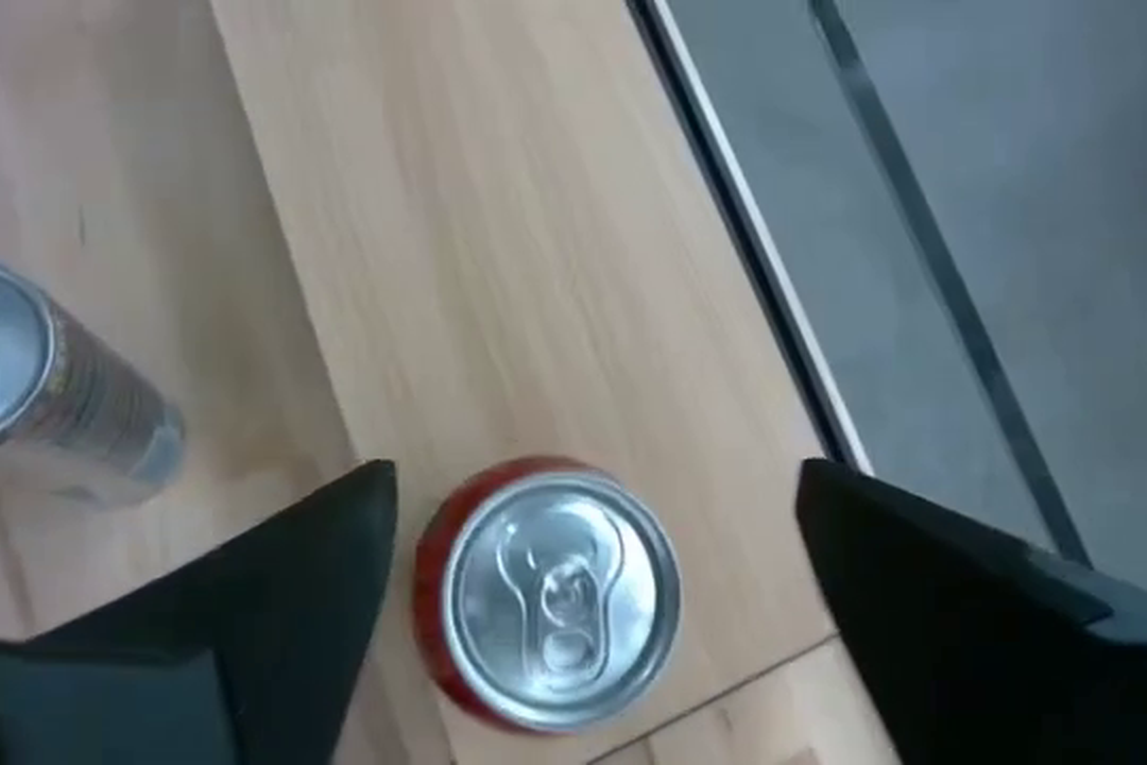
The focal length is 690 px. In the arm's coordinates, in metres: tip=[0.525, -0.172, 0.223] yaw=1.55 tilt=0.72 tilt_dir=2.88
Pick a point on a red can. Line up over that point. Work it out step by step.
Red can: at (551, 591)
Spot straight below the gripper: (554, 527)
Error right in the image: about -0.001 m
Error up in the image: about -0.013 m
Image right, in the arm's axes = (cos(yaw), sin(yaw)) = (cos(1.55), sin(1.55)) = (0.021, 1.000)
Image up, in the arm's axes = (-sin(yaw), cos(yaw)) = (-1.000, 0.021)
Move = error right * image right + error up * image up = -0.001 * (0.021, 1.000) + (-0.013) * (-1.000, 0.021) = (0.013, -0.001) m
Target = tip + move = (0.525, -0.172) + (0.013, -0.001) = (0.538, -0.173) m
Length of the move = sqrt(0.013^2 + (-0.001)^2) = 0.013 m
Lined up before moving (within 0.02 m)? 0.013 < 0.02, so yes
